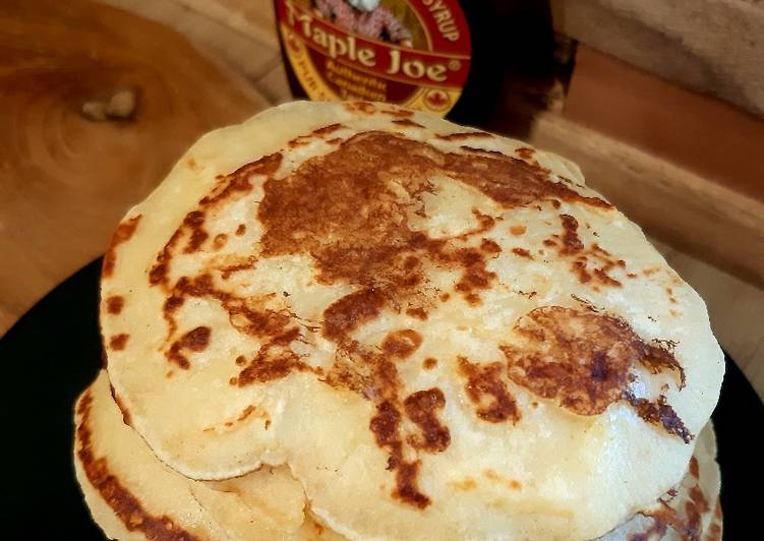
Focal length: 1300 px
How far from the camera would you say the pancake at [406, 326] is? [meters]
Its depth is about 0.322m.
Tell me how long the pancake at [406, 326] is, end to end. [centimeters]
15.5cm or so.
